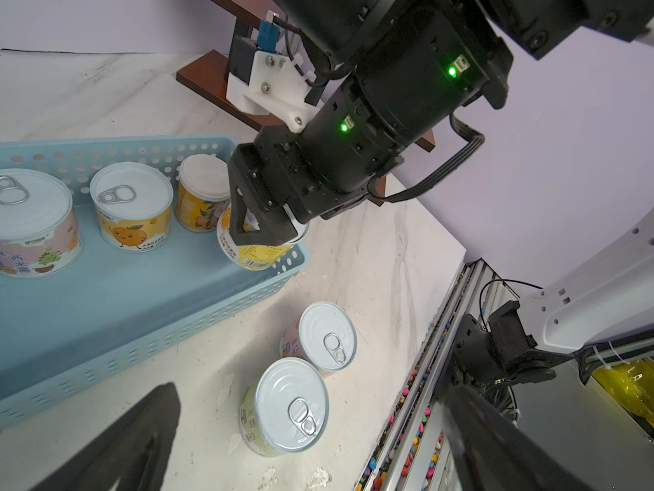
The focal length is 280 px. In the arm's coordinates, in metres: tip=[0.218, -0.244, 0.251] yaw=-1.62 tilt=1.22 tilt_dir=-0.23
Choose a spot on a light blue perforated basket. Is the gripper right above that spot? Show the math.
Light blue perforated basket: at (97, 301)
Spot straight below the gripper: (205, 463)
Error right in the picture: about -0.138 m
Error up in the picture: about 0.121 m
Picture right, in the arm's axes = (cos(yaw), sin(yaw)) = (cos(-1.62), sin(-1.62)) = (-0.049, -0.999)
Picture up, in the arm's axes = (-sin(yaw), cos(yaw)) = (0.999, -0.049)
Move = error right * picture right + error up * picture up = -0.138 * (-0.049, -0.999) + 0.121 * (0.999, -0.049) = (0.128, 0.132) m
New position = tip + move = (0.218, -0.244) + (0.128, 0.132) = (0.346, -0.112) m
Distance to move = sqrt(0.128^2 + 0.132^2) = 0.184 m
Lined up (within 0.02 m)? 0.184 >= 0.02, so no
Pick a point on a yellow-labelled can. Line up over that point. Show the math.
Yellow-labelled can: at (255, 253)
Spot straight below the gripper: (205, 463)
Error right in the picture: about -0.008 m (as if seen from straight overhead; perspective puts the point's pixel right of the landing spot)
Error up in the picture: about 0.143 m
Picture right, in the arm's axes = (cos(yaw), sin(yaw)) = (cos(-1.62), sin(-1.62)) = (-0.049, -0.999)
Picture up, in the arm's axes = (-sin(yaw), cos(yaw)) = (0.999, -0.049)
Move = error right * picture right + error up * picture up = -0.008 * (-0.049, -0.999) + 0.143 * (0.999, -0.049) = (0.143, 0.001) m
New position = tip + move = (0.218, -0.244) + (0.143, 0.001) = (0.361, -0.243) m
Distance to move = sqrt(0.143^2 + 0.001^2) = 0.143 m
Lined up to begin with (within 0.02 m)? 0.143 >= 0.02, so no
